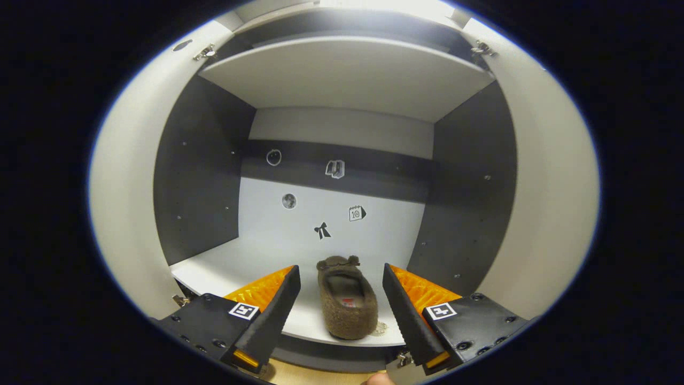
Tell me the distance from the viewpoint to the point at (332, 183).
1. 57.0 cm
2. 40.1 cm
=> 2. 40.1 cm
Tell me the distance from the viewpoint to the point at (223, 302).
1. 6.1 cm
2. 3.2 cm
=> 1. 6.1 cm
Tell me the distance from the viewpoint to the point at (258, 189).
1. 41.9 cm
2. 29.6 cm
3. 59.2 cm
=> 1. 41.9 cm
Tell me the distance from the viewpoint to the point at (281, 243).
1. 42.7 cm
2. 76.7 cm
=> 1. 42.7 cm
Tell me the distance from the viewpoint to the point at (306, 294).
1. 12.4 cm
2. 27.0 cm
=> 2. 27.0 cm
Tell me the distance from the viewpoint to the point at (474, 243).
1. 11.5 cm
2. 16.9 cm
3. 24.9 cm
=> 2. 16.9 cm
